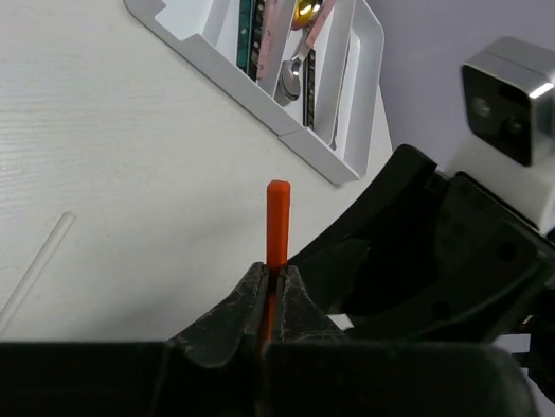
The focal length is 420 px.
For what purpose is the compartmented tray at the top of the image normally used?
Organising cutlery or utensils

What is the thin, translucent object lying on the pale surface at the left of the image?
It appears to be a clear drinking straw or a similar slender tube.

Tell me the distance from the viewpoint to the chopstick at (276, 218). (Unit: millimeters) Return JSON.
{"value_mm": 135}

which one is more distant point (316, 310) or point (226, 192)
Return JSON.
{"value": "point (226, 192)"}

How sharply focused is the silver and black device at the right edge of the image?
It is blurred and out of focus

